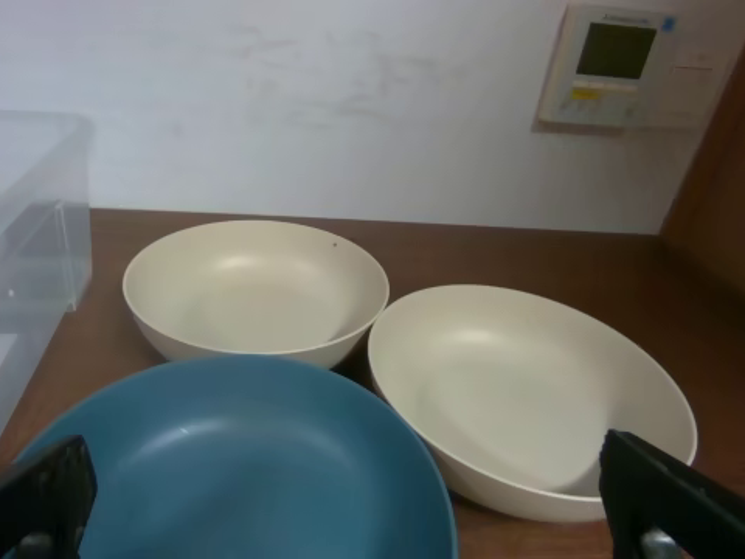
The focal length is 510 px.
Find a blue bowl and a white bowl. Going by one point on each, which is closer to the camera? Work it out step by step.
Blue bowl: pixel (258, 463), depth ≈ 28.7 cm
White bowl: pixel (266, 288), depth ≈ 46.3 cm
Comparison: 28.7 < 46.3
Answer: blue bowl
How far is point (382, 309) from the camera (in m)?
0.372
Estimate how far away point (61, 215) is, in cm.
35.5
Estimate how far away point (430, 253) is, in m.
0.569
